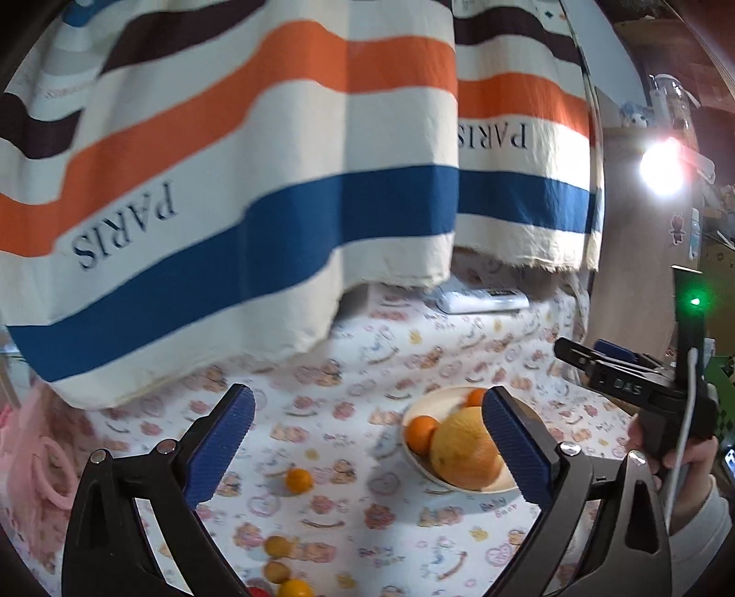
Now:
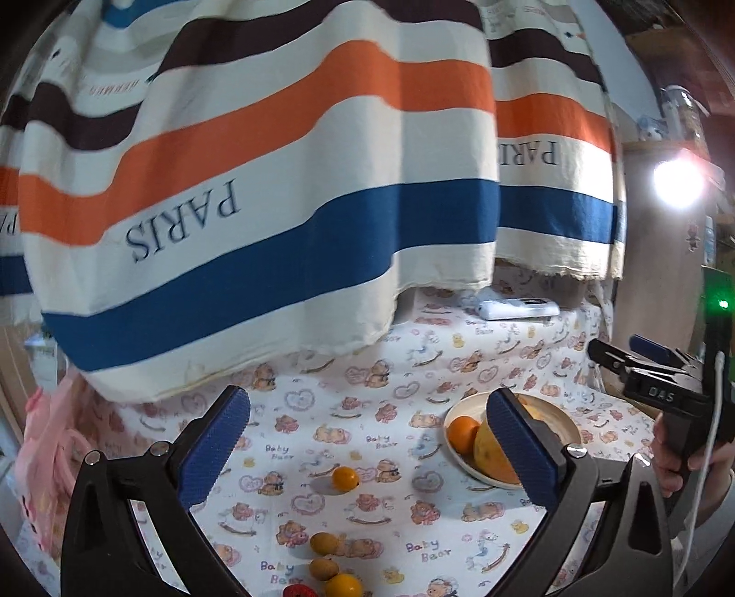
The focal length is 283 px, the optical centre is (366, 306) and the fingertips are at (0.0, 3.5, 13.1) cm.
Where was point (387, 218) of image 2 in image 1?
[322, 213]
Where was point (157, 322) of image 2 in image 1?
[108, 329]
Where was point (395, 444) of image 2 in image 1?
[353, 443]
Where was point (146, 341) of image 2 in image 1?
[100, 348]
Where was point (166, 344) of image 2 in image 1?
[117, 350]
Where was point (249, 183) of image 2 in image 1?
[185, 183]
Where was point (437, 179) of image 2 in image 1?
[385, 167]
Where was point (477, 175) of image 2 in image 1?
[431, 160]
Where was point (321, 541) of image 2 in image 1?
[275, 544]
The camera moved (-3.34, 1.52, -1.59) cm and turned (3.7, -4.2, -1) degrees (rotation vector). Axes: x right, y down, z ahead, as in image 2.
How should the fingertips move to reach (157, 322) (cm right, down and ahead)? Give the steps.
Same point in image 1: (108, 329)
Lens distortion: too large to triangulate
Estimated depth: about 21.9 cm
Right of the camera: about -20.2 cm
Down from the camera: about 1.6 cm
From the fingertips = (right, down, depth) - fingertips = (-20.2, 1.6, 21.9) - (0.0, 3.5, 13.1) = (-20.2, -1.9, 8.8) cm
Between the fingers? no
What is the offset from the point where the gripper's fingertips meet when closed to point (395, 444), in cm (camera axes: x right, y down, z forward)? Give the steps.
Same point in image 1: (353, 443)
Lens distortion: too large to triangulate
Estimated depth: about 33.1 cm
Right of the camera: about 3.8 cm
Down from the camera: about 17.7 cm
From the fingertips = (right, down, depth) - fingertips = (3.8, 17.7, 33.1) - (0.0, 3.5, 13.1) = (3.8, 14.2, 20.0) cm
Between the fingers? no
